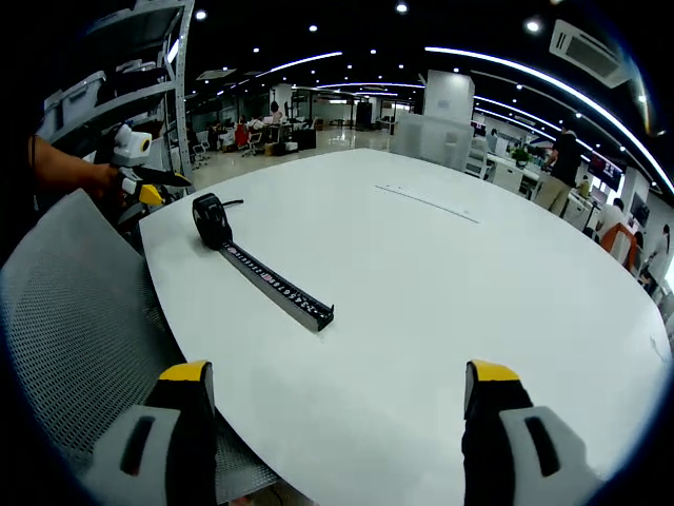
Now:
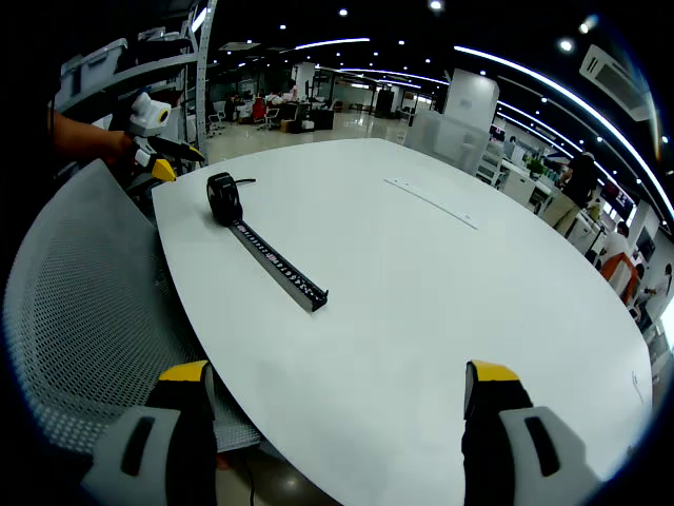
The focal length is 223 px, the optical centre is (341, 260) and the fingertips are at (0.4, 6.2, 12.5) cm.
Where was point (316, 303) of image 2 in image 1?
[321, 322]
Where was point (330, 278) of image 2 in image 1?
[331, 293]
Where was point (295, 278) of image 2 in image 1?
[295, 297]
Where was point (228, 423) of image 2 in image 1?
[238, 467]
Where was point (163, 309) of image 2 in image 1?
[155, 342]
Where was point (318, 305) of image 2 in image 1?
[324, 323]
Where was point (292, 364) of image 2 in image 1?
[298, 383]
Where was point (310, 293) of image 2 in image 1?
[313, 311]
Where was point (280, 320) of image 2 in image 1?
[283, 341]
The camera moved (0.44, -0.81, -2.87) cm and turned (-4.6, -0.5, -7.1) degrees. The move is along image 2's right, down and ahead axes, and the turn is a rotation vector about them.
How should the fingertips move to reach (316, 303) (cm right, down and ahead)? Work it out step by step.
In image 1: (321, 322)
Lens distortion: small
Corrected for the turn = (321, 322) rotated by (4.6, 0.5, 7.1) degrees = (317, 300)
Parallax in y = 300 − 303 = -3 px, too small to triangulate
Estimated depth ≈ 25.9 cm
Right of the camera = (x − centre x) × depth ÷ focal length = (316 − 341) × 25.9 ÷ 223 = -2.9 cm
Down from the camera = (y − centre y) × depth ÷ focal length = (303 − 260) × 25.9 ÷ 223 = 5.0 cm
Offset = (right, down, depth) − fingertips = (-2.9, 5.0, 25.9) − (0.4, 6.2, 12.5) = (-3.3, -1.2, 13.4) cm
Between the fingers? no
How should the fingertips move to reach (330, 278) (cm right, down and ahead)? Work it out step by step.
In image 1: (331, 293)
Lens distortion: small
Corrected for the turn = (331, 293) rotated by (4.6, 0.5, 7.1) degrees = (330, 274)
Parallax in y = 274 − 278 = -4 px, too small to triangulate
Estimated depth ≈ 30.7 cm
Right of the camera = (x − centre x) × depth ÷ focal length = (330 − 341) × 30.7 ÷ 223 = -1.5 cm
Down from the camera = (y − centre y) × depth ÷ focal length = (278 − 260) × 30.7 ÷ 223 = 2.5 cm
Offset = (right, down, depth) − fingertips = (-1.5, 2.5, 30.7) − (0.4, 6.2, 12.5) = (-1.9, -3.7, 18.2) cm
Between the fingers? no
